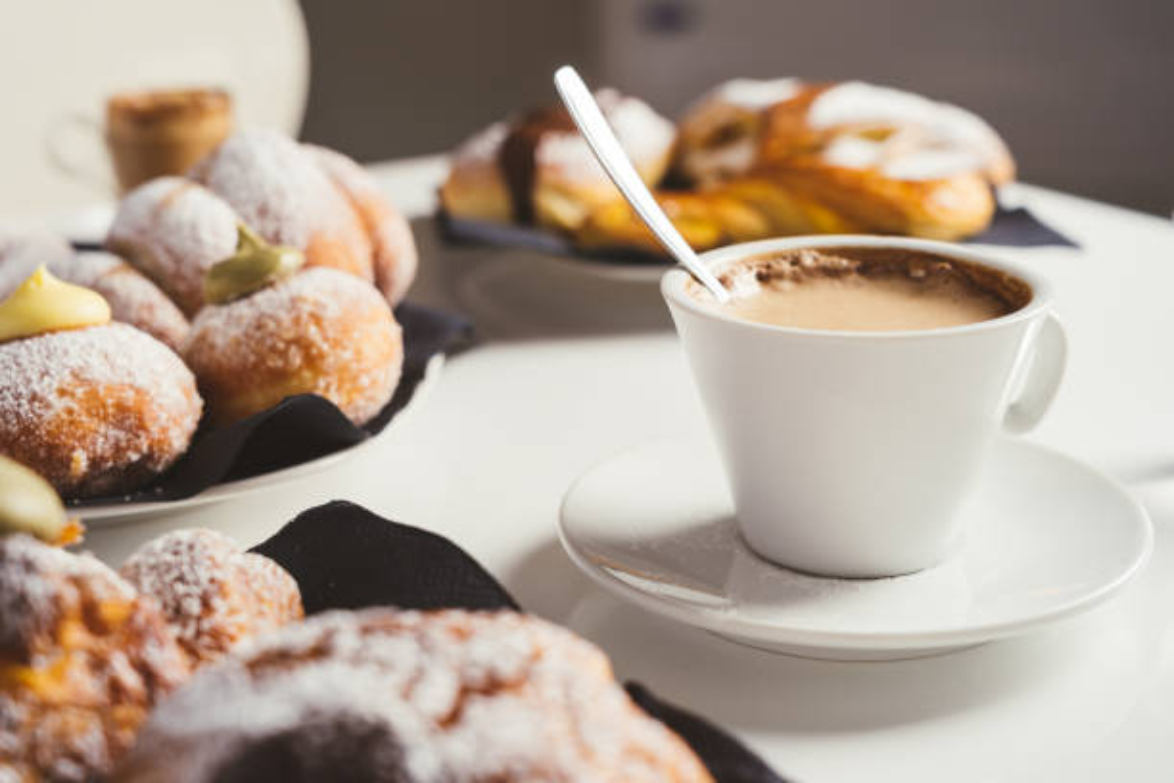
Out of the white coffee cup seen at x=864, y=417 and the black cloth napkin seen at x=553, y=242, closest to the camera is the white coffee cup.
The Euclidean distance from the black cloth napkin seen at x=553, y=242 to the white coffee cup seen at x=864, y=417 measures 0.302 m.
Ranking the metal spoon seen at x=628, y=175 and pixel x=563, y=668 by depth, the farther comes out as the metal spoon seen at x=628, y=175.
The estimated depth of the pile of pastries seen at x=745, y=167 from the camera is 0.841 m.
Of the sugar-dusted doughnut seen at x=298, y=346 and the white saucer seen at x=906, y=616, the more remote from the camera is the sugar-dusted doughnut.
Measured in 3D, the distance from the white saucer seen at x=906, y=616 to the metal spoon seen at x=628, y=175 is 0.145 m.
